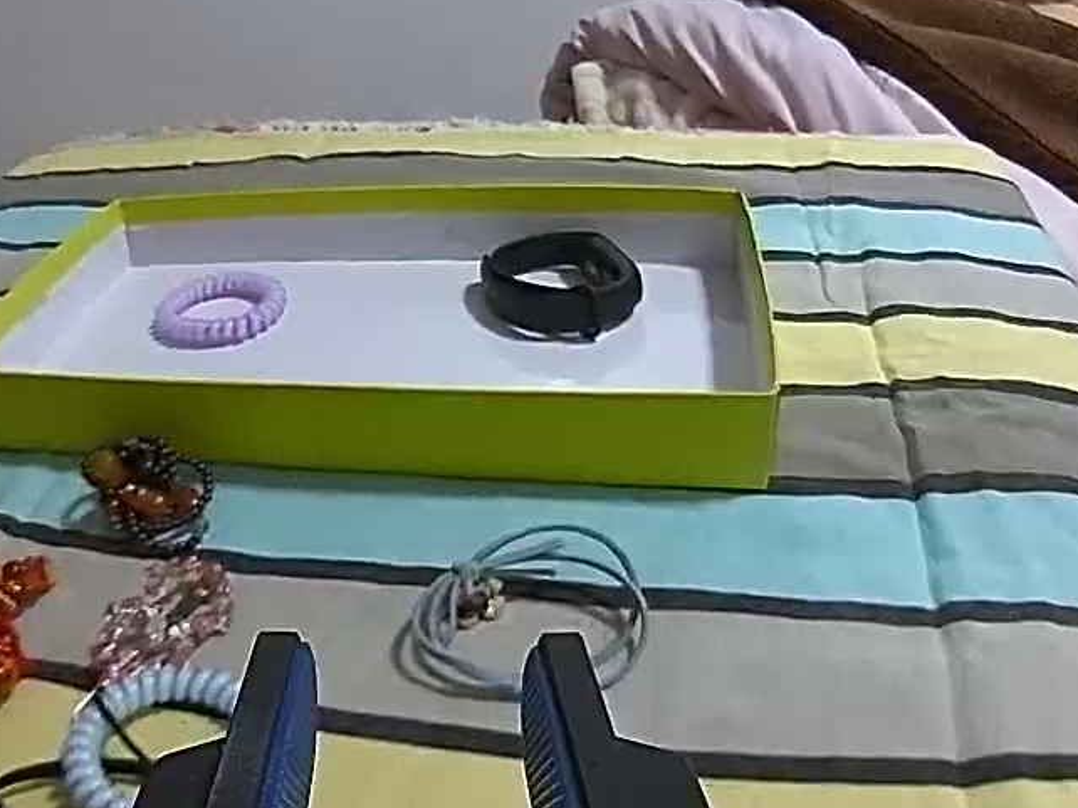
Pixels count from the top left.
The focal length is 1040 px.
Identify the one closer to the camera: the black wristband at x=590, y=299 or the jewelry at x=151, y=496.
The jewelry
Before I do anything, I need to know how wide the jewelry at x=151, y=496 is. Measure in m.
0.042 meters
